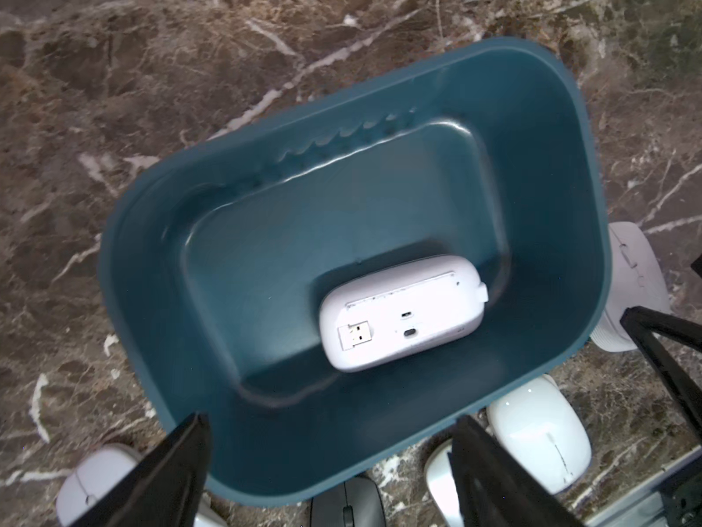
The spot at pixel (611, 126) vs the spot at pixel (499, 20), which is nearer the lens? spot at pixel (499, 20)
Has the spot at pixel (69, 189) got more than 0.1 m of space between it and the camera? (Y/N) Y.
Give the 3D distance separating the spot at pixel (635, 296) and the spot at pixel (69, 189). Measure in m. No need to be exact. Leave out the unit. 0.39
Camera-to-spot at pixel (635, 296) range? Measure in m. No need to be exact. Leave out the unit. 0.24
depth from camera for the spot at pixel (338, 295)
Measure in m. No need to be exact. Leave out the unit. 0.19
